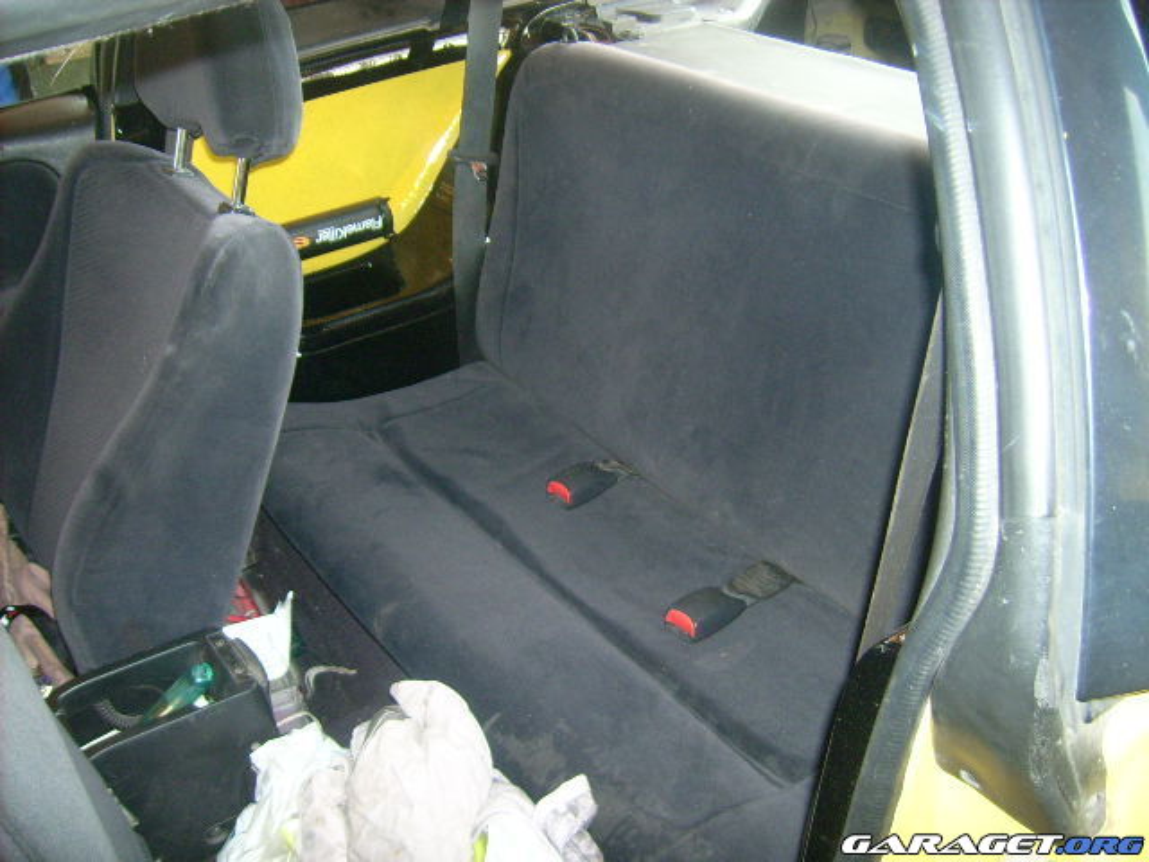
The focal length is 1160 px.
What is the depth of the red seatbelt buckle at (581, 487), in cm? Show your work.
Edge pixels: (551, 499), (619, 462)
Real size ≈ 9.8 cm
Apparent size = √((619 − 551)² + (499 − 462)²) = 77 px
Depth = focal length × real size / apparent size = 1160 × 9.8 / 77 = 147.6 cm
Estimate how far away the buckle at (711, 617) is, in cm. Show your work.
Edge pixels: (663, 621), (748, 604)
Real size ≈ 9.4 cm
Apparent size = √((748 − 663)² + (621 − 604)²) = 87 px
Depth = focal length × real size / apparent size = 1160 × 9.4 / 87 = 125.3 cm
